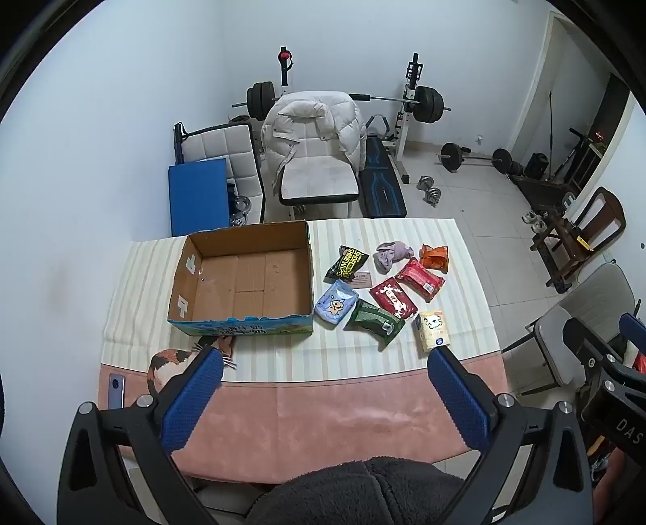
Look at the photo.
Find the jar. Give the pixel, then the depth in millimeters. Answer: can't see any jar
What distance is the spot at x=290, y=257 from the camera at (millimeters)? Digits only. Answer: 659
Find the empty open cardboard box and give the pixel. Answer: x=242, y=279
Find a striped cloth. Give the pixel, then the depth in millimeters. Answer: x=282, y=355, 533 millimeters
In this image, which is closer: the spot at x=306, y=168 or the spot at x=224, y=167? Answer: spot at x=224, y=167
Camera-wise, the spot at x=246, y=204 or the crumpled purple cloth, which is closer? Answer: crumpled purple cloth
